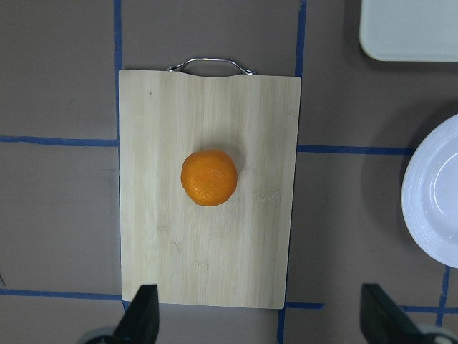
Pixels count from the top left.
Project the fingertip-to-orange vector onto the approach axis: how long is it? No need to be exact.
23 cm
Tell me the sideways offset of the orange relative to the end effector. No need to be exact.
Left 4 cm
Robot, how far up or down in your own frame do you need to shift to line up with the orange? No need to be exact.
Up 3 cm
